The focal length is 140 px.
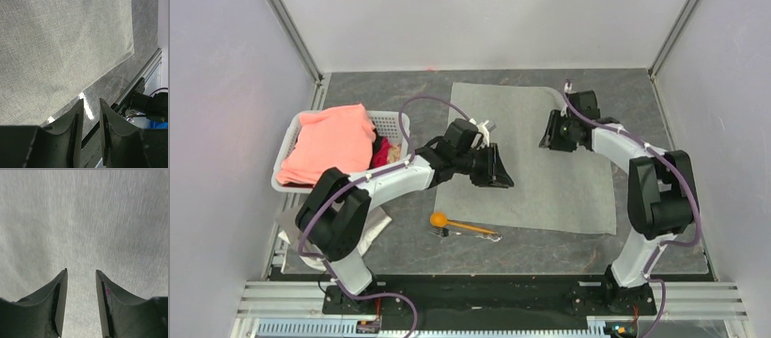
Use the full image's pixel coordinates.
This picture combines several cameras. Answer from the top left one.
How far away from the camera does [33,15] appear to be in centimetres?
18.9

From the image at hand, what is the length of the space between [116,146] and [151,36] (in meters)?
0.53

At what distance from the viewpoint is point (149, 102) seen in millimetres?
422

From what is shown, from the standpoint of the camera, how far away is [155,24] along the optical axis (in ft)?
1.62

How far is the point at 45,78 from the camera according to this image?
0.743ft

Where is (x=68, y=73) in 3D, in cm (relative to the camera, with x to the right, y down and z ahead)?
(-2.8, -2.0, 25.6)

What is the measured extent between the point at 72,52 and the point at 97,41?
0.07m

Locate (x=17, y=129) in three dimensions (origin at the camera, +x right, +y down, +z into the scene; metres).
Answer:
(-0.017, 0.011, 0.035)

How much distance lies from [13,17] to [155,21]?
48.5 centimetres

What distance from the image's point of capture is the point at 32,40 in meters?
0.20

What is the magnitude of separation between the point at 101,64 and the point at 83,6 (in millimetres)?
126

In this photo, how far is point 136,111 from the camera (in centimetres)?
50.0

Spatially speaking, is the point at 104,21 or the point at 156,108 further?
the point at 156,108

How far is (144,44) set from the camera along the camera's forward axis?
1.522ft

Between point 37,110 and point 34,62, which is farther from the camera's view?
point 37,110

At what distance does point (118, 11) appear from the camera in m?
0.32

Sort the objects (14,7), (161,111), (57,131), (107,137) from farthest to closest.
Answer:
(161,111)
(14,7)
(107,137)
(57,131)

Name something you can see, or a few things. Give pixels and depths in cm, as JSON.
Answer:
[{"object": "napkin", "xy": [48, 45], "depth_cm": 21.6}]
